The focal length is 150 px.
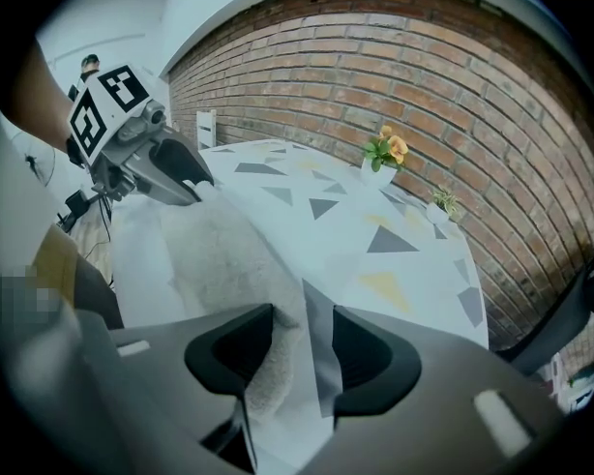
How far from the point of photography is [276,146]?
470 mm

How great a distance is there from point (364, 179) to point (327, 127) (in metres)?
0.256

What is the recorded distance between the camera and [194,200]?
15.6cm

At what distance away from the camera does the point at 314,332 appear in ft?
0.353

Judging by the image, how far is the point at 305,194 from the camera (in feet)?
0.840

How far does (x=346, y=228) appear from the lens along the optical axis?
8.14 inches

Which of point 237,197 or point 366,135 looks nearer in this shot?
point 237,197

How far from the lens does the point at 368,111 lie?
0.322 meters

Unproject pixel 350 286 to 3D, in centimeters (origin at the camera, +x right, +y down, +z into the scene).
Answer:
(5.6, 5.2, 14.2)

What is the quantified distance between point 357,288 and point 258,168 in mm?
309

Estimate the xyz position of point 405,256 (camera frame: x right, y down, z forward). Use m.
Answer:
(0.160, 0.029, 0.183)

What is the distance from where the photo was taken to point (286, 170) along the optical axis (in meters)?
0.321

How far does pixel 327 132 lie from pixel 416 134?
0.941 feet

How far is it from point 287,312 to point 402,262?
172mm

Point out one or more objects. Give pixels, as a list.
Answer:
- smaller plant (443, 201)
- towel (218, 250)

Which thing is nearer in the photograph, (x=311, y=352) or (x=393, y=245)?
(x=311, y=352)

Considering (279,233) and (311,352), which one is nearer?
(311,352)

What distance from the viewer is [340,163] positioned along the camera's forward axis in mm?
431
